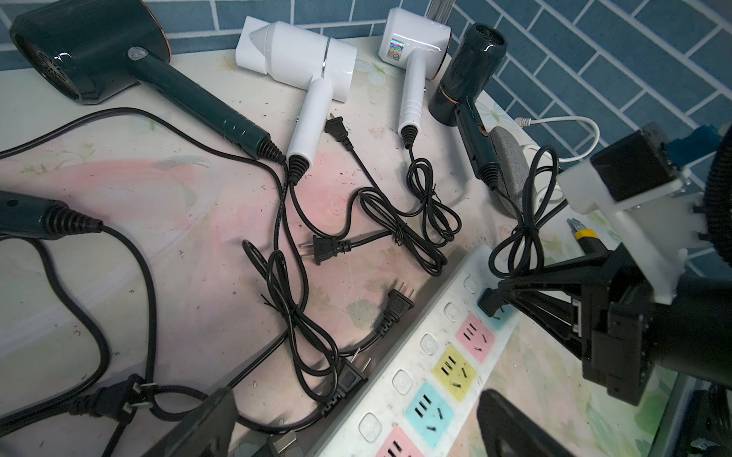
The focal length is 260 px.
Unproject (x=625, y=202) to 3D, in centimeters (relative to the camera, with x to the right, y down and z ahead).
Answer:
(14.3, -2.2, 13.7)

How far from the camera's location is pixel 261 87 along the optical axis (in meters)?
0.355

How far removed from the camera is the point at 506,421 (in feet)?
0.242

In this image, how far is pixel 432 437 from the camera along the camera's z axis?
0.201 m

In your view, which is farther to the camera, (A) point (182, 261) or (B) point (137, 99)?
(B) point (137, 99)

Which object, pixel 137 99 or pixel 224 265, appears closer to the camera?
pixel 224 265

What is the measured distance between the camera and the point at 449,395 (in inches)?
8.59

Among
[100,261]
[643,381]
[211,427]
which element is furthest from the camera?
[100,261]

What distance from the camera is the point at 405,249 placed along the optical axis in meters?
0.305

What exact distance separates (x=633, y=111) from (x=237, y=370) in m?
0.658

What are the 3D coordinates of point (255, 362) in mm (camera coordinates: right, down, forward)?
(-86, 92, 215)

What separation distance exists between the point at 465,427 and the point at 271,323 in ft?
0.664

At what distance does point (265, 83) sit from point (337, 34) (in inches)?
8.43

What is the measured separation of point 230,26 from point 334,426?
0.495 meters

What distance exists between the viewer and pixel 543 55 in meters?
0.472

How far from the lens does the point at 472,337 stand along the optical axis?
24.7cm

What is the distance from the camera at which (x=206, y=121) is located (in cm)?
28.2

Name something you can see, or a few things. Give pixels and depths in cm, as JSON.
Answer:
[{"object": "blow dryers", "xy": [301, 59], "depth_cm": 32.8}, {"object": "power strip", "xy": [412, 364], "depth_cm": 22.1}]
